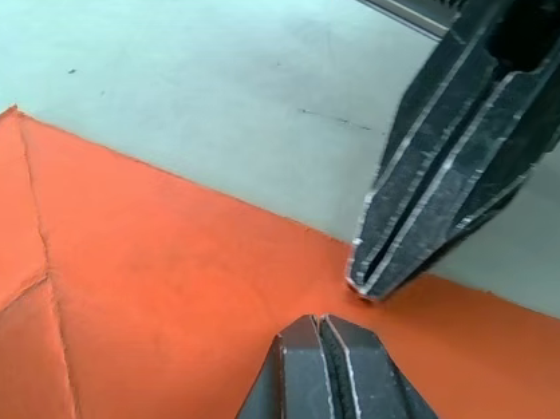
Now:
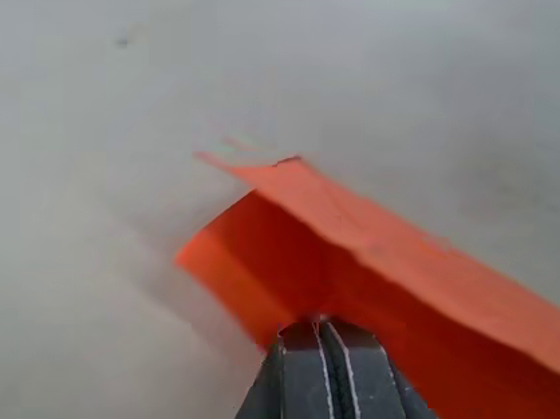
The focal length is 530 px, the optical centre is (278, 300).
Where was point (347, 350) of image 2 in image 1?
on the gripper
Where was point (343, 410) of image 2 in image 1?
on the gripper
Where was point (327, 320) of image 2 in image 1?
on the gripper
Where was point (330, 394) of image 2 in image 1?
on the gripper
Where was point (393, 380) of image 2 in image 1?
on the gripper
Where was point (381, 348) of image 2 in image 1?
on the gripper
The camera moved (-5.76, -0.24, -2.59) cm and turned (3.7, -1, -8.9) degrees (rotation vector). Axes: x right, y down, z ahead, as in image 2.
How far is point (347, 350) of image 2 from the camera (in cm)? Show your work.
Match in image 1: it moves with the camera, so can't triangulate
Depth by eye ~ 7.4 cm
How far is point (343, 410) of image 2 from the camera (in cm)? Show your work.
Match in image 1: it moves with the camera, so can't triangulate
Depth by eye ~ 6.4 cm
